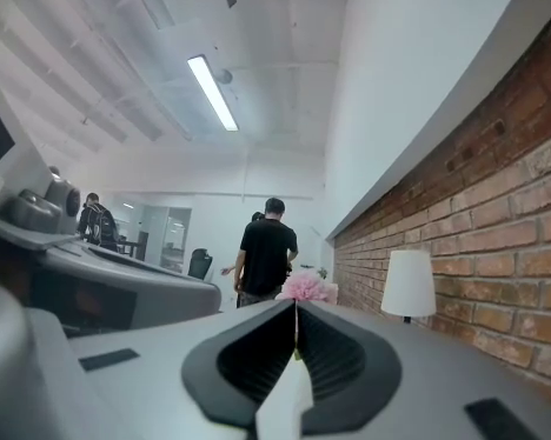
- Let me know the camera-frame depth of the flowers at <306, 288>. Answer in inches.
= 8.4
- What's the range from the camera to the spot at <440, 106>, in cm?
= 24.5
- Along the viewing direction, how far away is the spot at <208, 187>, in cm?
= 320.5
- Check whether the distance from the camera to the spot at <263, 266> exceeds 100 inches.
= nope
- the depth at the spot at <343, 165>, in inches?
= 54.3
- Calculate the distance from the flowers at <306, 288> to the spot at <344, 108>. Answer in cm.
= 162.3
